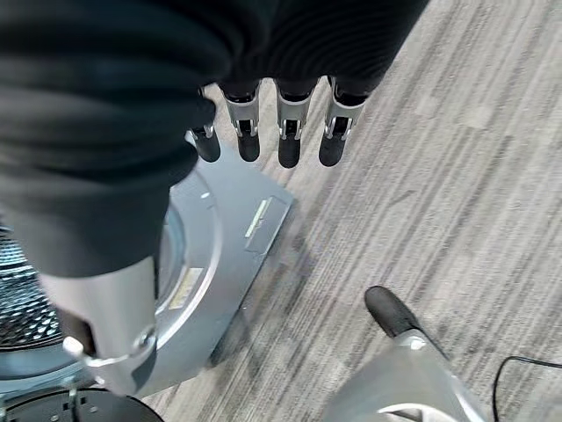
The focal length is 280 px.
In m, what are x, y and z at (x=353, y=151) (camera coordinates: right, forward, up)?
(0.202, 0.654, 0.171)

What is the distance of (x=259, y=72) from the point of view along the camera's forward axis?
8.8 centimetres

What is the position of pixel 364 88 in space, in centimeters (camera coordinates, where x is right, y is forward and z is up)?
(3.8, 10.9, 5.3)

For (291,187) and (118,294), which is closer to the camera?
(118,294)

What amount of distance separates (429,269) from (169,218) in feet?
1.611

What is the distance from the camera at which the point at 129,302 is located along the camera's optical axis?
0.071 metres

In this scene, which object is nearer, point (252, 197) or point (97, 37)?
point (97, 37)

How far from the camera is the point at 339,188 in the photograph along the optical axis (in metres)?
0.653

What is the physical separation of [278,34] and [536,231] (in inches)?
24.70

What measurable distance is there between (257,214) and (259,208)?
12mm

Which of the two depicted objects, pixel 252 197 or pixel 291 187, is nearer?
pixel 252 197

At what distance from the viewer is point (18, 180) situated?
0.161 ft

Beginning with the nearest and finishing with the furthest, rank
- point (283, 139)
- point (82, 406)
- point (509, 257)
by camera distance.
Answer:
1. point (283, 139)
2. point (82, 406)
3. point (509, 257)

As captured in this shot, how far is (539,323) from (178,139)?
2.120 ft

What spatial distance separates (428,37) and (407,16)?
72.9 centimetres

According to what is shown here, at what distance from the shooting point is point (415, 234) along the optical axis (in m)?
0.565

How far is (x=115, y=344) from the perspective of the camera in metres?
0.075

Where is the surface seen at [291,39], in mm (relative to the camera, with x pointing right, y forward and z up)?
(6, 75, 50)

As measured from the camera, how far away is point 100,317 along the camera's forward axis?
0.069m

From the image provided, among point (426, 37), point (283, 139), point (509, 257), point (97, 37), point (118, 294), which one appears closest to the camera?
point (97, 37)

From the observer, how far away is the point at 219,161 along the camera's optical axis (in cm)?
45.2

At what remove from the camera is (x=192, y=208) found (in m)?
0.453

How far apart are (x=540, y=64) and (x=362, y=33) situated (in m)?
0.709
